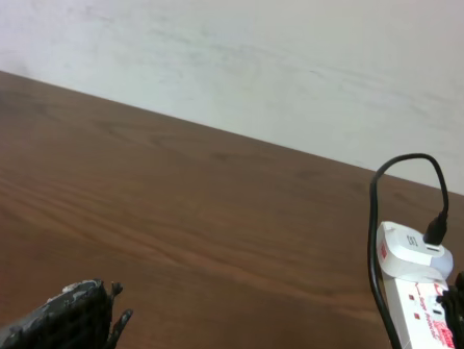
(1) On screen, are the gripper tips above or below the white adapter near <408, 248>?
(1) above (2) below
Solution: (2) below
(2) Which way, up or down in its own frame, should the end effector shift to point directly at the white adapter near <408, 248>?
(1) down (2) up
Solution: (1) down
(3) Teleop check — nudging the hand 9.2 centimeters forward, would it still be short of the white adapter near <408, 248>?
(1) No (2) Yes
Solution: (2) Yes
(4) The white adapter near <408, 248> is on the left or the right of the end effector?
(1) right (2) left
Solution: (1) right
